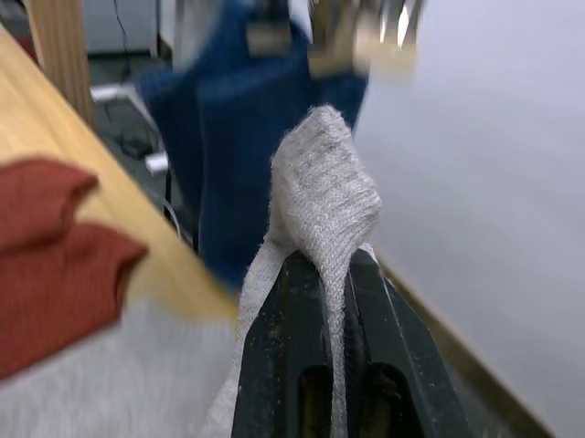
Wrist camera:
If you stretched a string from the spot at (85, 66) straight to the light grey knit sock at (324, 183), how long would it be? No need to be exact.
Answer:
46 cm
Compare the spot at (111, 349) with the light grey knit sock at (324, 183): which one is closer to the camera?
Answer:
the light grey knit sock at (324, 183)
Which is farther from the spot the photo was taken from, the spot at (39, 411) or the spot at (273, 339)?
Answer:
the spot at (39, 411)
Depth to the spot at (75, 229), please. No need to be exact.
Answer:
27 cm
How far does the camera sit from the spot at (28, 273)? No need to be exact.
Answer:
24 cm
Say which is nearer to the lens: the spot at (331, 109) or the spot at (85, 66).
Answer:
the spot at (331, 109)
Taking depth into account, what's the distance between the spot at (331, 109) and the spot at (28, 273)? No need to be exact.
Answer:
25 cm
